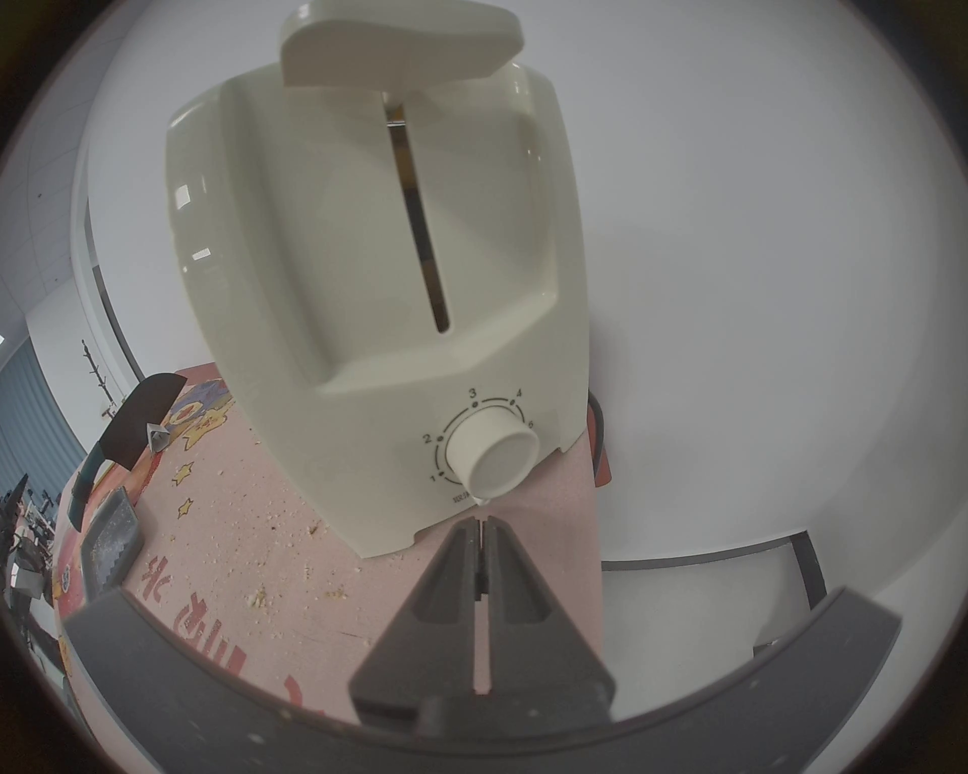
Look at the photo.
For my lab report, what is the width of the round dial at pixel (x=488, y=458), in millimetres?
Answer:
~27mm.
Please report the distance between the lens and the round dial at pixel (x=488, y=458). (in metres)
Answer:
~0.079m.
